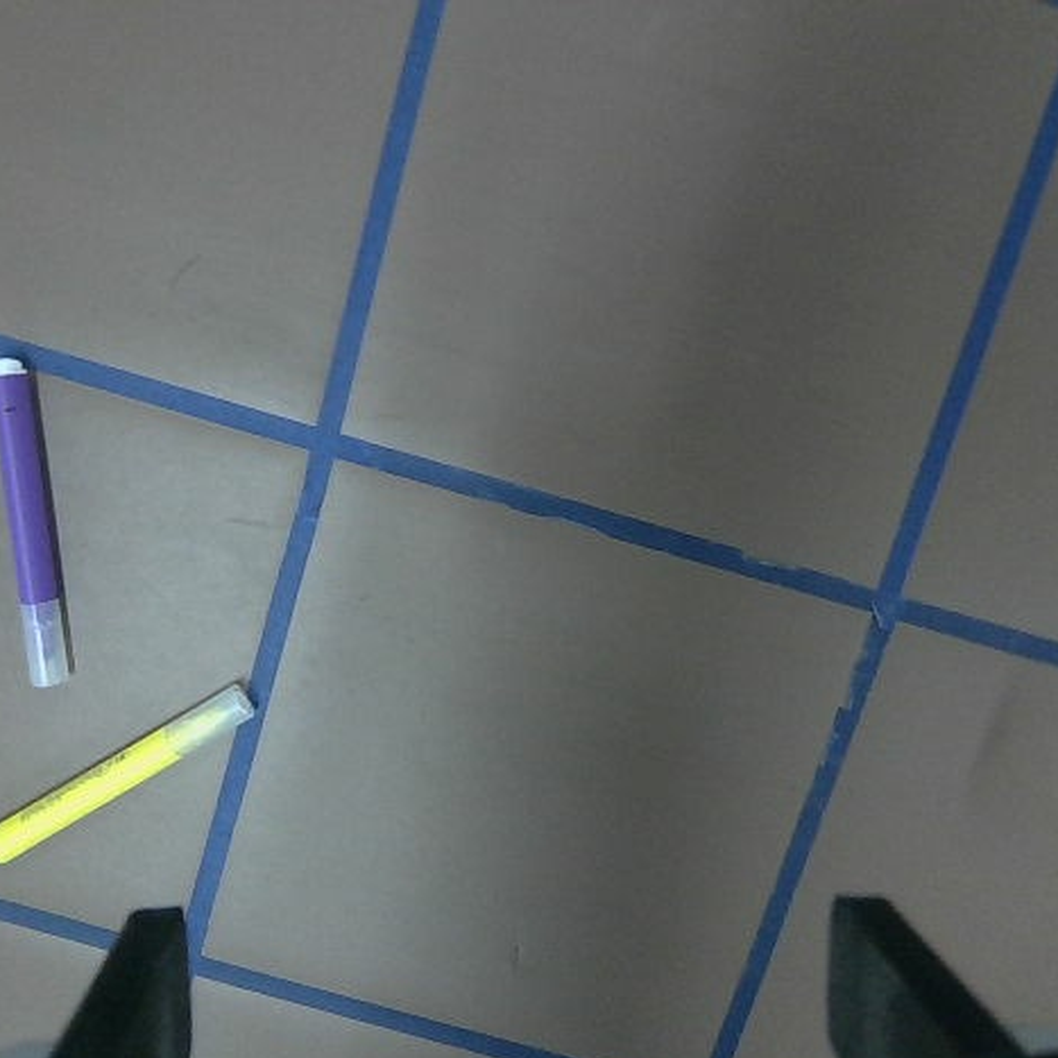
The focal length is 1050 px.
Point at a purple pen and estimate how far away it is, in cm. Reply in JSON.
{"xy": [10, 384], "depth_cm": 41.3}
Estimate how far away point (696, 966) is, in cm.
46.3
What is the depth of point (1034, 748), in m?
0.444
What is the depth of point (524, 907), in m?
0.460
